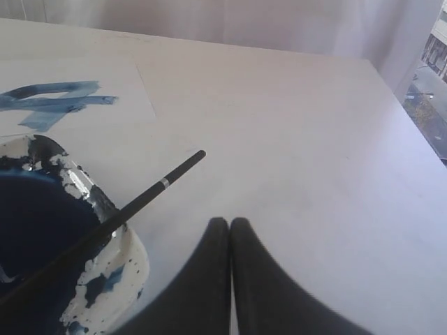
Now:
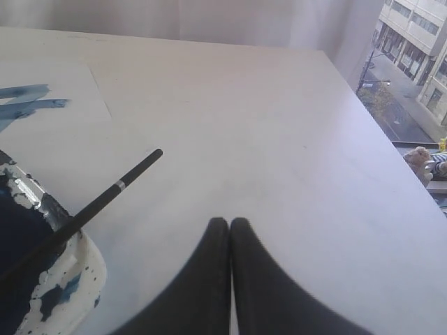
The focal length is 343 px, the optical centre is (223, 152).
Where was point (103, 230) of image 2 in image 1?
[147, 225]
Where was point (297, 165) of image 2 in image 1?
[341, 175]
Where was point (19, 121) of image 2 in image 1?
[71, 114]
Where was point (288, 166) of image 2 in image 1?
[331, 176]
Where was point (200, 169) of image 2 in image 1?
[242, 173]
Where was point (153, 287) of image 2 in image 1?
hidden
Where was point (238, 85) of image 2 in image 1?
[281, 91]
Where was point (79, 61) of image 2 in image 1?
[127, 60]
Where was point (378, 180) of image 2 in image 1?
[426, 197]
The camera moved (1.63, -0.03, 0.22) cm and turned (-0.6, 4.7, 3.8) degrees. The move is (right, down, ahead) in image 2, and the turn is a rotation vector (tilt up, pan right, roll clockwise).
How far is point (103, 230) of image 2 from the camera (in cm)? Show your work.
In image 1: (147, 225)
Lens distortion: small
Corrected for the turn = (147, 225) rotated by (0.6, -4.7, -3.8) degrees = (122, 229)
Parallax in x = 122 − 103 = 19 px
Pixels from centre = 122 − 223 = -101 px
Depth = (focal length × move right − pixels from centre × move ahead) ÷ parallax = (343 × 1.63 − (-101) × 0.22) ÷ 19 = (559.09 − (-22.22)) ÷ 19 = 581.31 ÷ 19 = 30.6 cm
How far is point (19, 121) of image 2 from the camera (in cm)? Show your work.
In image 1: (71, 114)
Lens distortion: small
Corrected for the turn = (71, 114) rotated by (0.6, -4.7, -3.8) degrees = (33, 120)
Parallax in x = 33 − 19 = 14 px
Pixels from centre = 33 − 223 = -190 px
Depth = (focal length × move right − pixels from centre × move ahead) ÷ parallax = (343 × 1.63 − (-190) × 0.22) ÷ 14 = (559.09 − (-41.8)) ÷ 14 = 600.89 ÷ 14 = 42.9 cm
